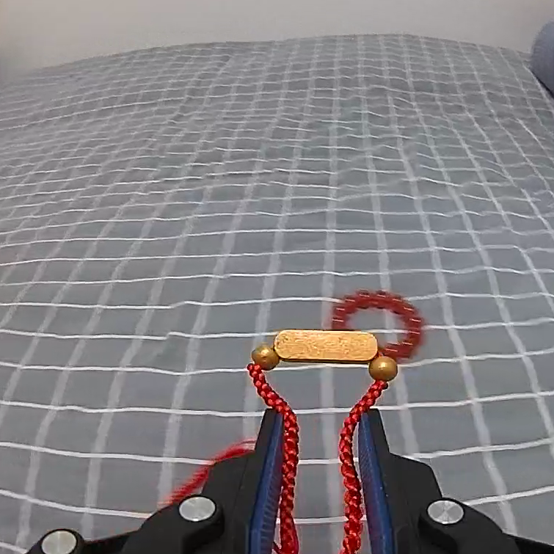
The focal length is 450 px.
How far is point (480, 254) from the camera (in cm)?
42.1
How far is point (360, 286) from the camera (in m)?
0.383
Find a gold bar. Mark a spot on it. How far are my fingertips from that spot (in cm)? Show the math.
Where the fingertips would meet: pixel (330, 437), depth ≈ 12.9 cm
Gold bar: pixel (324, 345), depth ≈ 12.7 cm
Forward = object depth − fingertip depth = 12.7 − 12.9 = -0.2 cm
Right of the fingertips ≈ -0.2 cm
Down from the fingertips ≈ -2.7 cm
Distance = √(forward² + right² + down²) = √((-0.2)² + (-0.2)² + (-2.7)²) = 2.7 cm
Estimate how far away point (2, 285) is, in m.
0.387
